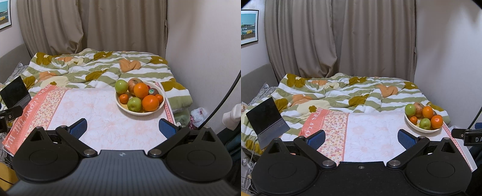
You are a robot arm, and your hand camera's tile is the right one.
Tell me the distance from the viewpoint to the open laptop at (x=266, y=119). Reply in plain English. The image puts the open laptop at (x=266, y=119) at a depth of 0.671m.
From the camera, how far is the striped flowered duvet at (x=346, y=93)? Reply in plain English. From where the picture was taken, the striped flowered duvet at (x=346, y=93) is about 1.085m away.
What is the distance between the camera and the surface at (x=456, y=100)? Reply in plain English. The z-distance from the camera to the surface at (x=456, y=100) is 0.730m.
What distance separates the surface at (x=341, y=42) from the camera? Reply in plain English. From the viewpoint of this photo, the surface at (x=341, y=42) is 1.298m away.
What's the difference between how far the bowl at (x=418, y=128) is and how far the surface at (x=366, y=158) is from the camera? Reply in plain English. The difference in camera distance, the bowl at (x=418, y=128) minus the surface at (x=366, y=158), is 0.060m.
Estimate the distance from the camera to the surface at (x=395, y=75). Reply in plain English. The image puts the surface at (x=395, y=75) at a depth of 1.648m.
